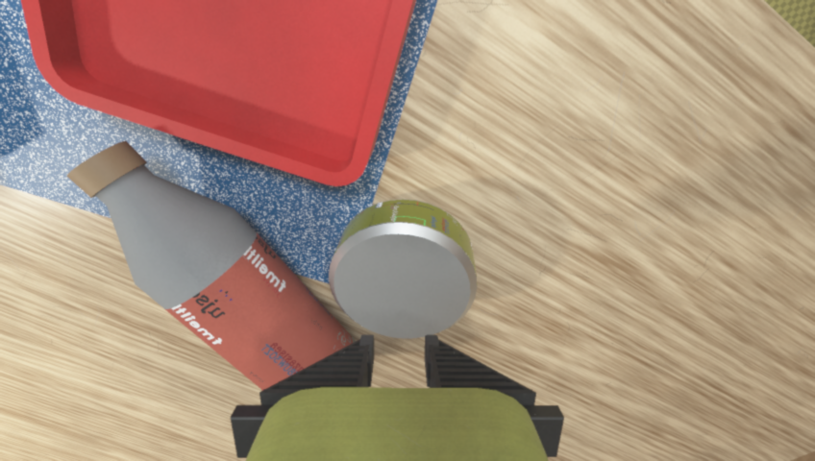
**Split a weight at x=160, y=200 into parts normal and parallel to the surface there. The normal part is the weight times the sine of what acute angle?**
About 20 deg

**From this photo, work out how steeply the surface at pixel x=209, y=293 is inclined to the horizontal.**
About 30 deg

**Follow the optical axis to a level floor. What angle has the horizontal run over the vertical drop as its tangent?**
About 32 deg

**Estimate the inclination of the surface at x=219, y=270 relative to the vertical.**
About 39 deg

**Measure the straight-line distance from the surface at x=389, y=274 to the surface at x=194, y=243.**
About 3.9 in

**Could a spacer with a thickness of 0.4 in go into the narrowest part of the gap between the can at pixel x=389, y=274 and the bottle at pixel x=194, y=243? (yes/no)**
Yes

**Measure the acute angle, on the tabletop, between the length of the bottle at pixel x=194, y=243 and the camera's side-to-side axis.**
About 59 deg

